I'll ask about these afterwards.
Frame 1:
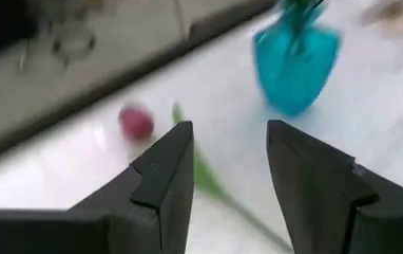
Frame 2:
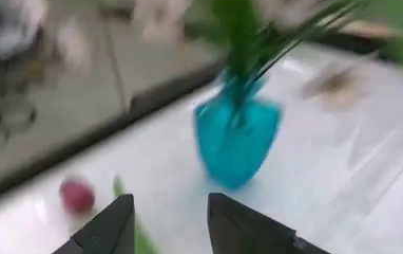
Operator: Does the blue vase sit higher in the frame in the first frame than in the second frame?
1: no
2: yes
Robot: 2
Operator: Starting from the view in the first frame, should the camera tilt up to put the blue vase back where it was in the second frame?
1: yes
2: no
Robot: 1
